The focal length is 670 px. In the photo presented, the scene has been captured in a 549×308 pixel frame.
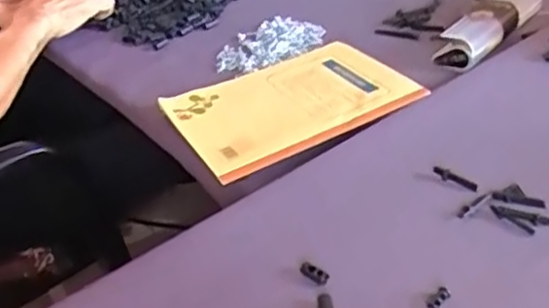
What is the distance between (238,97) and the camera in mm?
642

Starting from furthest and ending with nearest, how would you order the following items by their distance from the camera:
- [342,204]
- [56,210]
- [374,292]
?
[56,210] > [342,204] > [374,292]

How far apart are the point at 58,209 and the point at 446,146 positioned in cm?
44.9

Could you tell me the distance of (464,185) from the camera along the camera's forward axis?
0.51 m

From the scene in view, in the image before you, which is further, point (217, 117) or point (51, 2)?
point (51, 2)

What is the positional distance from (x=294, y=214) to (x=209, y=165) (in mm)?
111

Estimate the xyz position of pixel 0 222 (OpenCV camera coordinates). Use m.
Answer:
(-0.302, 0.075, 0.722)

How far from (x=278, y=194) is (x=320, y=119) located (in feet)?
0.39

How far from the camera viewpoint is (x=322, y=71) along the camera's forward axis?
2.202 ft

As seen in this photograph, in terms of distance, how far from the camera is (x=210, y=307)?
41.6 cm

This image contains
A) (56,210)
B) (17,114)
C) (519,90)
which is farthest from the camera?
(56,210)

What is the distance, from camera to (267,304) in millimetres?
420

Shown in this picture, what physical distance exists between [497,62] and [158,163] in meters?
0.39

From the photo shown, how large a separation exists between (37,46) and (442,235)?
0.50 meters

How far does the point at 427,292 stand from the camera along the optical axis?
0.43 meters

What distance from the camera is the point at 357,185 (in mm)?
506

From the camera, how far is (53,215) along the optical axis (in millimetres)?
765

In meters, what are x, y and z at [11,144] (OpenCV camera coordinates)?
(-0.270, -0.010, 0.670)

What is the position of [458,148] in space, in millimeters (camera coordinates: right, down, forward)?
(143, -5, 535)

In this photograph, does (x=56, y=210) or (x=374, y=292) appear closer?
(x=374, y=292)

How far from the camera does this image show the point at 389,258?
0.45 m
